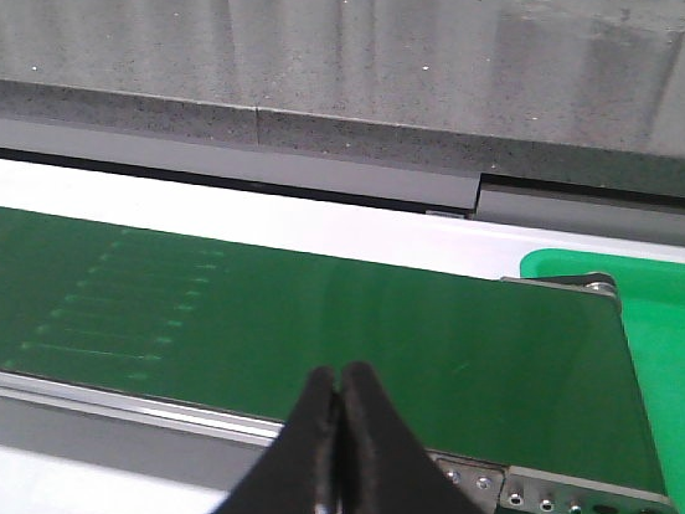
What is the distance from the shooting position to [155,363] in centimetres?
35.0

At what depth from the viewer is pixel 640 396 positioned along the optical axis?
344 mm

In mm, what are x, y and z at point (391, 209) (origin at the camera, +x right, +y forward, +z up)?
(51, 638, 50)

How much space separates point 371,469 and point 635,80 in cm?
73.8

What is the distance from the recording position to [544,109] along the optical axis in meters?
0.612

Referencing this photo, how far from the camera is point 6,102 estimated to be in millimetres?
631

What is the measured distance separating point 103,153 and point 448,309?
442mm

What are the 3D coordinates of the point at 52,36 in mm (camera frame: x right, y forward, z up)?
(-343, 722, 261)

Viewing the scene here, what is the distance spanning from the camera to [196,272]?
0.418 metres

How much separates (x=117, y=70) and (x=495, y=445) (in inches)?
21.45

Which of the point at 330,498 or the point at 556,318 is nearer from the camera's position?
the point at 330,498

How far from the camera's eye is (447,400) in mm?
337

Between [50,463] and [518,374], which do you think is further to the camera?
[50,463]

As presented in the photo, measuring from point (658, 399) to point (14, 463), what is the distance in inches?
16.76

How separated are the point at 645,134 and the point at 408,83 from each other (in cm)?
23.8

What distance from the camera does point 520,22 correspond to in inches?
34.45

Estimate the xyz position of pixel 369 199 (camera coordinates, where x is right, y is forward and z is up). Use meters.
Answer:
(0.028, 0.635, 0.060)

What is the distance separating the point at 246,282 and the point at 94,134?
33.7 centimetres

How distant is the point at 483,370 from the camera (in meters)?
0.355

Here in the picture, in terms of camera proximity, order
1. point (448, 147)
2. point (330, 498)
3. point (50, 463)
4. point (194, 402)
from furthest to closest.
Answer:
point (448, 147) → point (50, 463) → point (194, 402) → point (330, 498)

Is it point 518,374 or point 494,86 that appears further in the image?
point 494,86

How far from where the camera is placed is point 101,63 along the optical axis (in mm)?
658

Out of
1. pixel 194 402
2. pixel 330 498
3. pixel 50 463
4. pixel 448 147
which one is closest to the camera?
pixel 330 498
